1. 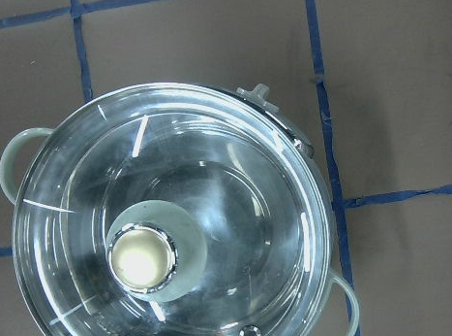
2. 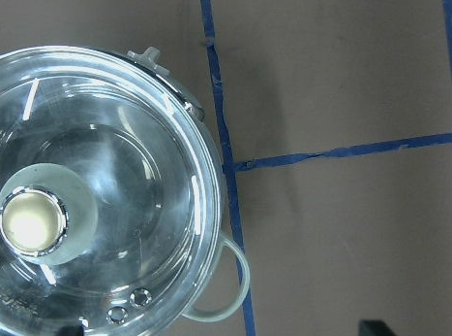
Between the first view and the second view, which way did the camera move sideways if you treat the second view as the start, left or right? left
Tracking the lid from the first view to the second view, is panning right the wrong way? yes
